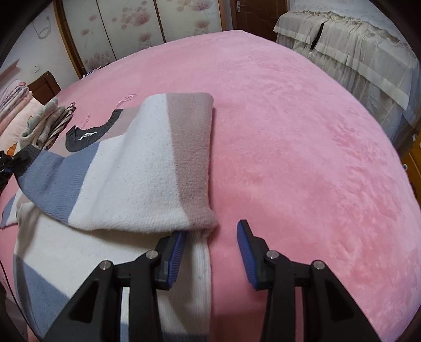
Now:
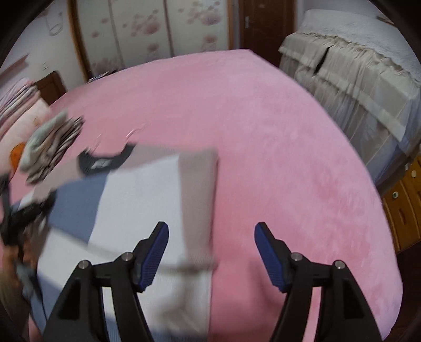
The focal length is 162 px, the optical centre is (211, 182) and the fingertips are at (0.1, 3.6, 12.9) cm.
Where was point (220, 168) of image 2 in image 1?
[216, 115]
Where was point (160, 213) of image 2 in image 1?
[149, 167]
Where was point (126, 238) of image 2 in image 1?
[115, 204]
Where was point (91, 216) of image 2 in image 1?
[80, 190]
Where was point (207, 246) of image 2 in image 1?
[205, 202]
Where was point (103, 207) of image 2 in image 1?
[92, 178]
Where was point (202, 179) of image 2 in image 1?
[196, 119]
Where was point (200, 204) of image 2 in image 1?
[194, 149]
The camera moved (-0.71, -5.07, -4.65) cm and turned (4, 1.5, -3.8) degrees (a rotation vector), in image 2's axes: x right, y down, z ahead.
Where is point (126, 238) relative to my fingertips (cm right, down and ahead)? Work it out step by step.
In image 1: (115, 204)
Lens distortion: too large to triangulate
Depth ~ 18.4 cm
Right of the camera ~ -11.2 cm
Down from the camera ~ 7.4 cm
From the fingertips = (right, down, depth) - fingertips = (-11.2, 7.4, 18.4) - (0.1, 3.6, 12.9) = (-11.3, 3.8, 5.5) cm
Is that point where the fingertips would close? no
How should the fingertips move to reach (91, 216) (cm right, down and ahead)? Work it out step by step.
In image 1: (80, 190)
Lens distortion: too large to triangulate
Depth ~ 19.8 cm
Right of the camera ~ -18.9 cm
Down from the camera ~ 5.3 cm
From the fingertips = (right, down, depth) - fingertips = (-18.9, 5.3, 19.8) - (0.1, 3.6, 12.9) = (-19.0, 1.7, 6.9) cm
Is that point where the fingertips would close? no
